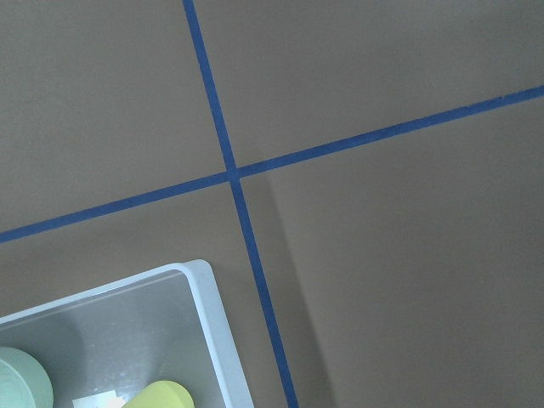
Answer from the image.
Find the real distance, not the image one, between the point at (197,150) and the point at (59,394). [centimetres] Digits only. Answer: 28.1
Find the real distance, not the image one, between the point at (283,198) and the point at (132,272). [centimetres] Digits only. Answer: 16.6
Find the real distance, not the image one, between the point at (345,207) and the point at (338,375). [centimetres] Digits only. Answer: 16.2
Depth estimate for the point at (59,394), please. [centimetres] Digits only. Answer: 39.3
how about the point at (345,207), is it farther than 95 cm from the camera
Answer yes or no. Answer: No
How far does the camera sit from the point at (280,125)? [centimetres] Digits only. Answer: 38.5
